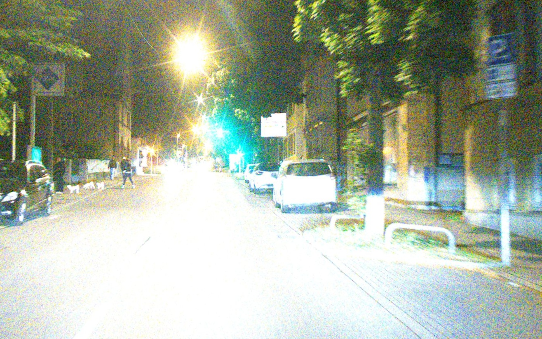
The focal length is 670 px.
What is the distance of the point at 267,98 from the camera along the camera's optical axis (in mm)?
38483

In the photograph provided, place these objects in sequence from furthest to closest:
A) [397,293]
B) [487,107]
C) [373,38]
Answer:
[487,107], [373,38], [397,293]

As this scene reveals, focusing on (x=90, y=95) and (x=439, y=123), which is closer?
(x=439, y=123)

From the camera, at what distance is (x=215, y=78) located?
39.1 m

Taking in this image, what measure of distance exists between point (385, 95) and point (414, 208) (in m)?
6.58

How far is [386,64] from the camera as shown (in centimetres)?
1355

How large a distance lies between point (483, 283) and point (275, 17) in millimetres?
33486

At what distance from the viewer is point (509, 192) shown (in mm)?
14604

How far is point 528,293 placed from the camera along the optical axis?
794 cm

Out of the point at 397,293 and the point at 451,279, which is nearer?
the point at 397,293

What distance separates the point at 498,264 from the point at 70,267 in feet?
19.9

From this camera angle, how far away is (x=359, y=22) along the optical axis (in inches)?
482

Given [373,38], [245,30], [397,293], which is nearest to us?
[397,293]

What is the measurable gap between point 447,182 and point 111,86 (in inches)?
1808

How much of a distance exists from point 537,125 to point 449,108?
27.7ft

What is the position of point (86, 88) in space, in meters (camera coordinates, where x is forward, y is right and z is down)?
(61.43, -17.34, -7.26)

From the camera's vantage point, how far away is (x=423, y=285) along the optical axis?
8.54 metres

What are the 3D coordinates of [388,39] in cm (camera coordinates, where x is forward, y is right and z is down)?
(1111, 194, -204)

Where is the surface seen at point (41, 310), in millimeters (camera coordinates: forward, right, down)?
(6807, -2393, 1400)

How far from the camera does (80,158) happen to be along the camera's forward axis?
45.0m

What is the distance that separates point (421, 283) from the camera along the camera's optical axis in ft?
28.4

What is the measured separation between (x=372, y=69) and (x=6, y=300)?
313 inches
